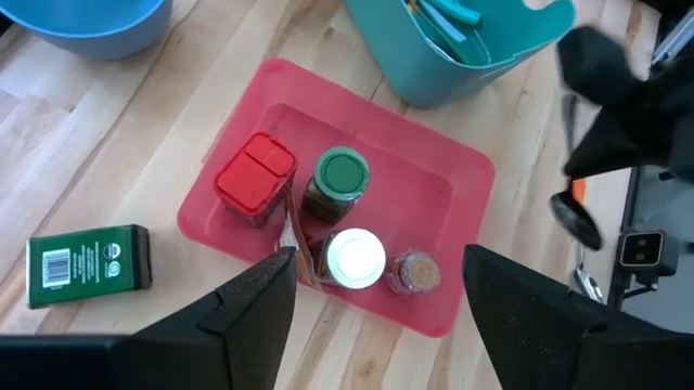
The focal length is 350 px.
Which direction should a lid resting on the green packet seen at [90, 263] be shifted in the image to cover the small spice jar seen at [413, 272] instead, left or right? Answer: right
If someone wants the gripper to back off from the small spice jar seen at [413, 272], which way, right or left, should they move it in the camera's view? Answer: left
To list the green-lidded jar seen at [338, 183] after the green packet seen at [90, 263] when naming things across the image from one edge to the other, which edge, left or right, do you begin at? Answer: left
